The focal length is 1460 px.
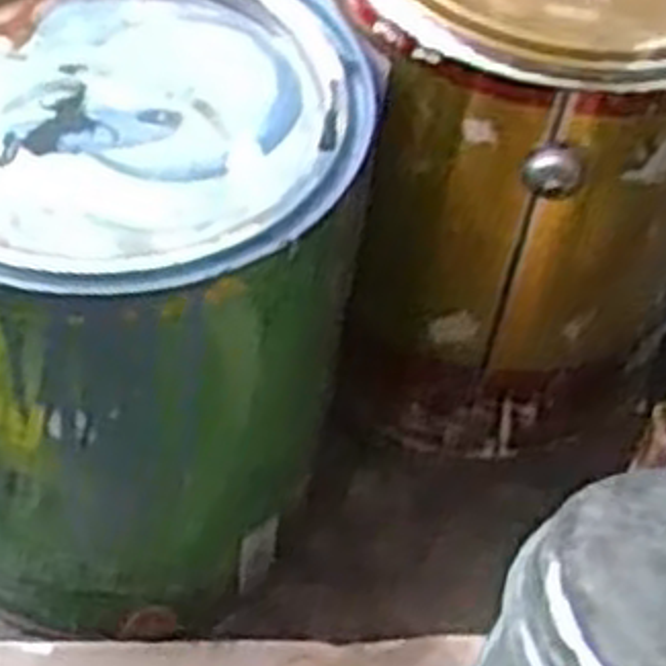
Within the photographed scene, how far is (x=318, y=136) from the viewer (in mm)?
448

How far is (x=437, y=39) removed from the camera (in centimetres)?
45.1

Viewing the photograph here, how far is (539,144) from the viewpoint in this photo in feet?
1.52

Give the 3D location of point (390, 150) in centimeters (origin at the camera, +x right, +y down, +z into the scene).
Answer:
(1.9, -6.1, 49.4)

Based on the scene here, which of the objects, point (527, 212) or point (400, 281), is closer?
point (527, 212)

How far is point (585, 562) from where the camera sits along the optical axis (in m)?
0.25

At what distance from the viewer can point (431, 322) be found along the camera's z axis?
0.55 m

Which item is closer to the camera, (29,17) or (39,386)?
(39,386)

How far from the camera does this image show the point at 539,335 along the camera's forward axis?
54.5 centimetres

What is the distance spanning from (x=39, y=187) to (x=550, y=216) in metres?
0.17

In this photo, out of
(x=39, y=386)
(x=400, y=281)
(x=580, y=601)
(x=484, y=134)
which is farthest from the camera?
(x=400, y=281)

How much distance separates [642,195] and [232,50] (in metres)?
0.14

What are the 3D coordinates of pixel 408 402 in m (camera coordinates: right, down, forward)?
(0.030, 0.028, 0.582)

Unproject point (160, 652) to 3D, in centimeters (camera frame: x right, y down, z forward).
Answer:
(-6.1, 11.5, 51.5)

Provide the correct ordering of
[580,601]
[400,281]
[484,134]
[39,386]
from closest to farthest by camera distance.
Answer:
1. [580,601]
2. [39,386]
3. [484,134]
4. [400,281]

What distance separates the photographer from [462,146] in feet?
1.57

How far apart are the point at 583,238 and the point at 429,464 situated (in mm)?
134

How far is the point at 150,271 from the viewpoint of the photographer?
1.302 feet

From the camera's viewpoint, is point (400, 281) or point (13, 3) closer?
point (13, 3)

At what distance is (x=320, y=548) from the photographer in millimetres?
587

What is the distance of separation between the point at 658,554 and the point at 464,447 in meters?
0.34

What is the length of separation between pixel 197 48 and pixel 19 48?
0.06m

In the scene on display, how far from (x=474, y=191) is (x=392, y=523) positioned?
160 mm
